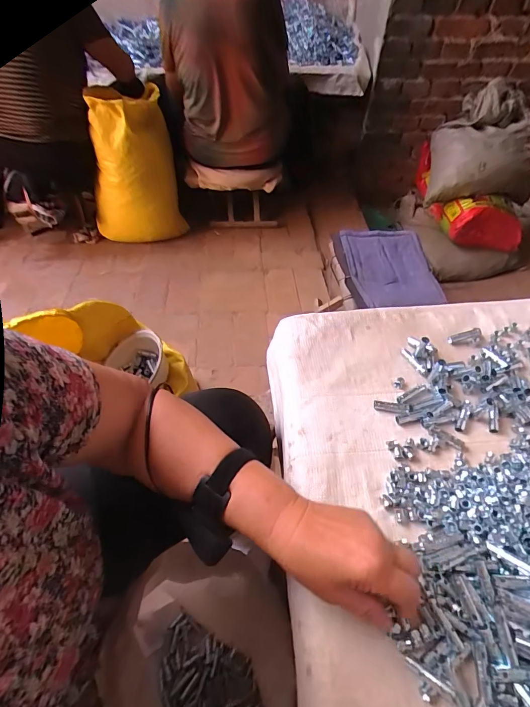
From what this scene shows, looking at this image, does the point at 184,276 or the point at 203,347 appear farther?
the point at 184,276

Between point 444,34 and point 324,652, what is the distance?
2348mm

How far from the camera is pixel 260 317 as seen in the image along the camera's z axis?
4.193 feet

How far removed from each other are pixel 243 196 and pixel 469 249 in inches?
43.86

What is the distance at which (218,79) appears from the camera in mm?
1073

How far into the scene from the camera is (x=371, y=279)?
1.017 metres

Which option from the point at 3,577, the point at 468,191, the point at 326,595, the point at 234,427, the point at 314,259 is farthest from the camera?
the point at 468,191

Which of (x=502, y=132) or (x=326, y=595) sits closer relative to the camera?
(x=326, y=595)

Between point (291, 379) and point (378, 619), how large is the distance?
0.279m

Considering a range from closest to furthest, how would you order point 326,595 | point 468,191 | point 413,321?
point 326,595 → point 413,321 → point 468,191

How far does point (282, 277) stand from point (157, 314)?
500 mm

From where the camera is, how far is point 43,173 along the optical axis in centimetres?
121.5

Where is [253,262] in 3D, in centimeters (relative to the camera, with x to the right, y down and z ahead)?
(-4.6, -35.0, 143.9)

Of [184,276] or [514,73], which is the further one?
[514,73]

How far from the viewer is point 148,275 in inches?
54.54

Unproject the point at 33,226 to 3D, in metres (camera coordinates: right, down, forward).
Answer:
(-0.939, -0.516, 1.515)

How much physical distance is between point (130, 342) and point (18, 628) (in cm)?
61.4

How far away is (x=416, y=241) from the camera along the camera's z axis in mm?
1060

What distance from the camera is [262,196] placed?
1.494 meters

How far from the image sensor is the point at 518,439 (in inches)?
18.08

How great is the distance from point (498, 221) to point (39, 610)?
1.998 meters

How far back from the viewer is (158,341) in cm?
80.7

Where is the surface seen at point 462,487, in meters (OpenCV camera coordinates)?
(0.221, 0.150, 0.417)
